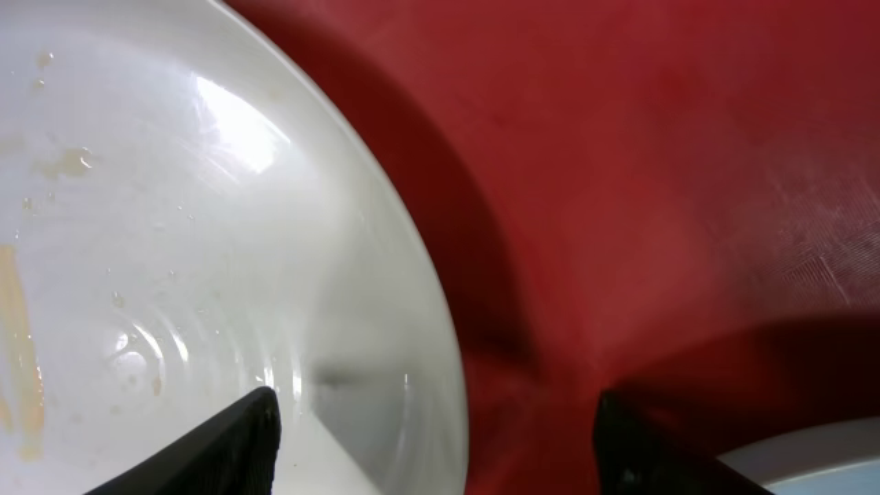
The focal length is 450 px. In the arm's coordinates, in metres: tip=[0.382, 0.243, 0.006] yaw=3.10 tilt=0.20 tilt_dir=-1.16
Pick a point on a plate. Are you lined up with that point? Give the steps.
Plate: pixel (217, 274)
Going straight down, the gripper lands at: (437, 395)
Error right in the image: about -0.050 m
Error up in the image: about 0.026 m
Image right, in the arm's axes = (cos(yaw), sin(yaw)) = (cos(3.10), sin(3.10)) = (-0.999, 0.042)
Image up, in the arm's axes = (-sin(yaw), cos(yaw)) = (-0.042, -0.999)
Move = error right * image right + error up * image up = -0.050 * (-0.999, 0.042) + 0.026 * (-0.042, -0.999) = (0.049, -0.028) m
Goal = tip + move = (0.382, 0.243) + (0.049, -0.028) = (0.431, 0.215) m
Length of the move = sqrt(0.049^2 + (-0.028)^2) = 0.056 m
Lined up (within 0.02 m)? 0.056 >= 0.02, so no
